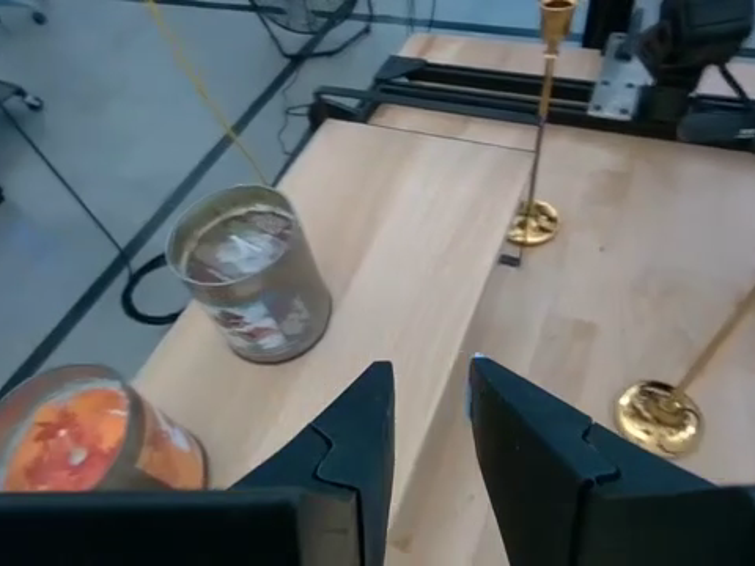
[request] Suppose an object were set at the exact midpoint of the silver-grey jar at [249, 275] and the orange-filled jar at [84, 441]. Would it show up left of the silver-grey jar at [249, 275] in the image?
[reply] Yes
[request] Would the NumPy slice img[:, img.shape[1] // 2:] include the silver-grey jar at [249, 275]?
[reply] No
